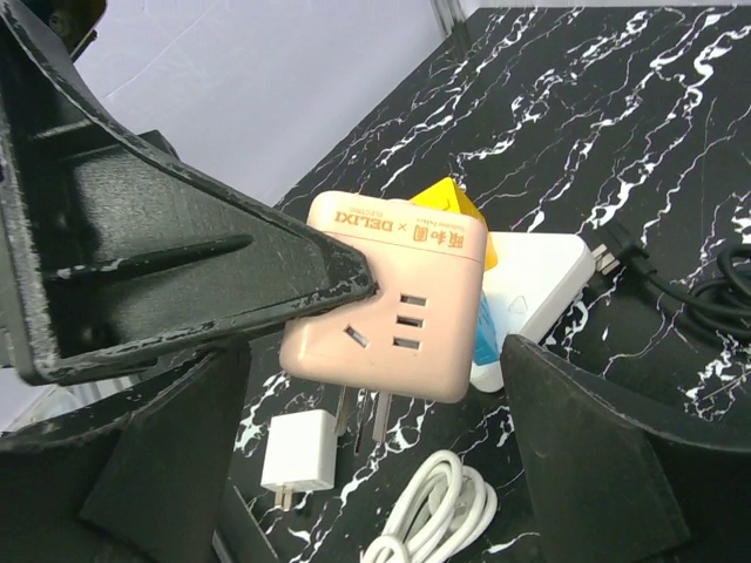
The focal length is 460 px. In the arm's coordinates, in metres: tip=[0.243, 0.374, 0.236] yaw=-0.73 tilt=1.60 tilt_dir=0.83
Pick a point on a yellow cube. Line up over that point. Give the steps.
Yellow cube: at (444, 196)
Going straight down, the gripper lands at: (374, 346)
Error right in the picture ≈ 0.006 m
Error up in the picture ≈ 0.206 m
Picture right, in the arm's axes = (cos(yaw), sin(yaw)) = (cos(-0.73), sin(-0.73)) = (0.745, -0.667)
Picture up, in the arm's axes = (-sin(yaw), cos(yaw)) = (0.667, 0.745)
Move = error right * picture right + error up * picture up = 0.006 * (0.745, -0.667) + 0.206 * (0.667, 0.745) = (0.142, 0.149) m
Goal = tip + move = (0.243, 0.374) + (0.142, 0.149) = (0.385, 0.523) m
Distance to move = sqrt(0.142^2 + 0.149^2) = 0.206 m
Already lined up (within 0.02 m)? 0.206 >= 0.02, so no
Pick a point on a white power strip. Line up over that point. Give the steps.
White power strip: at (541, 272)
Going straight down, the gripper lands at: (374, 346)
Error right in the picture ≈ 0.058 m
Error up in the picture ≈ 0.151 m
Picture right, in the arm's axes = (cos(yaw), sin(yaw)) = (cos(-0.73), sin(-0.73)) = (0.745, -0.667)
Picture up, in the arm's axes = (-sin(yaw), cos(yaw)) = (0.667, 0.745)
Move = error right * picture right + error up * picture up = 0.058 * (0.745, -0.667) + 0.151 * (0.667, 0.745) = (0.144, 0.074) m
Goal = tip + move = (0.243, 0.374) + (0.144, 0.074) = (0.387, 0.448) m
Distance to move = sqrt(0.144^2 + 0.074^2) = 0.162 m
Already lined up (within 0.02 m)? 0.162 >= 0.02, so no
